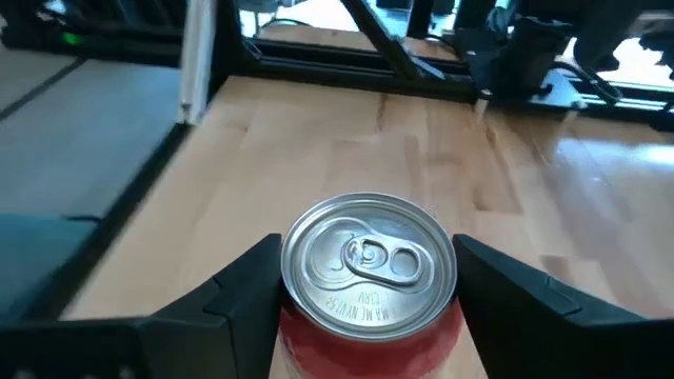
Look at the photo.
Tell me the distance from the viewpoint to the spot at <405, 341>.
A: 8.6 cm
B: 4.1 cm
A
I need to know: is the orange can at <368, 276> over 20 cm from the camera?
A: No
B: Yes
A
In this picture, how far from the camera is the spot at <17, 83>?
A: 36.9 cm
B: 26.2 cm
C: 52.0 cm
A
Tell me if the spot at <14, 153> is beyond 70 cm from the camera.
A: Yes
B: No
B
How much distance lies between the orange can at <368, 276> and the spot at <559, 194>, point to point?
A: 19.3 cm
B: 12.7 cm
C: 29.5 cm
C
